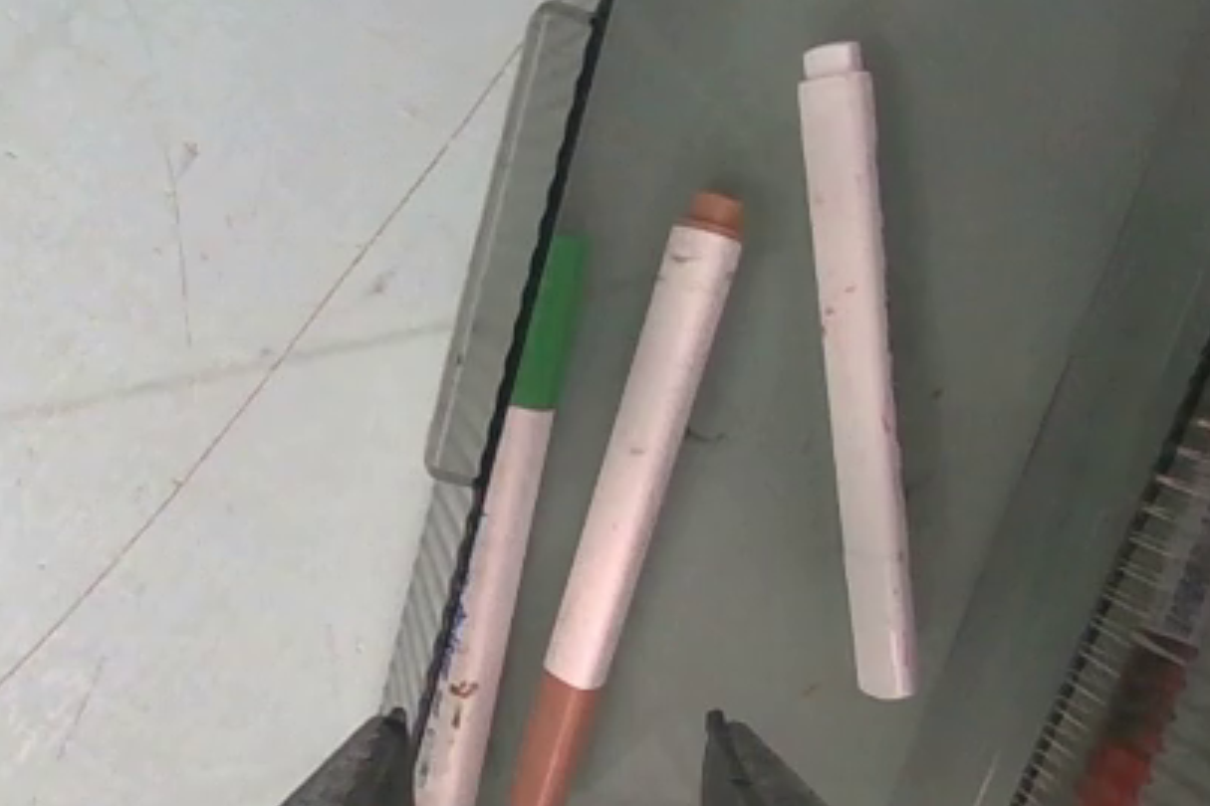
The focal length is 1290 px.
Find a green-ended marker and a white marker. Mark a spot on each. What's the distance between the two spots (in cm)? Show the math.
Green-ended marker: pixel (482, 616), depth ≈ 24.0 cm
White marker: pixel (835, 94), depth ≈ 22.3 cm
Gap across the image ≈ 11.0 cm
Depth gap = 24.0 − 22.3 = 1.7 cm
Straight-line distance = √(gap across the image² + depth gap²) = √(11.0² + 1.7²) = 11.1 cm
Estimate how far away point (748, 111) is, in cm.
23.7
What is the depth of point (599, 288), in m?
0.24
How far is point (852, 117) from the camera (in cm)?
22.4
